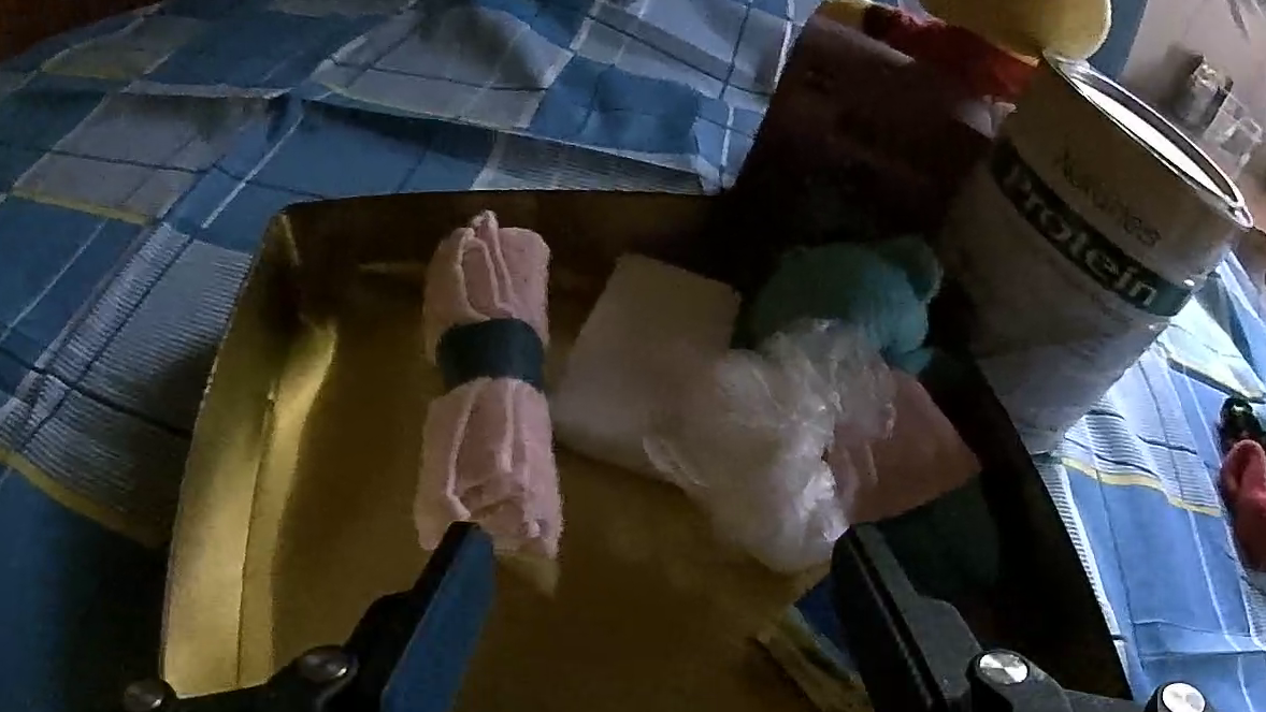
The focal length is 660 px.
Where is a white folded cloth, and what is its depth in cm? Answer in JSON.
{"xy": [635, 350], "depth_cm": 25.6}
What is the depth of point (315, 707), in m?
0.065
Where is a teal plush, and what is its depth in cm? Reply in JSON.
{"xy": [861, 296], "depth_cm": 24.0}
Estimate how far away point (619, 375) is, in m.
0.247
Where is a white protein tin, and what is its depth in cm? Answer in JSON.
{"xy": [1087, 243], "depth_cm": 22.3}
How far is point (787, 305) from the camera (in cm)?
25.4
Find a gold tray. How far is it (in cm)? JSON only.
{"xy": [324, 469], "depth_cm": 22.2}
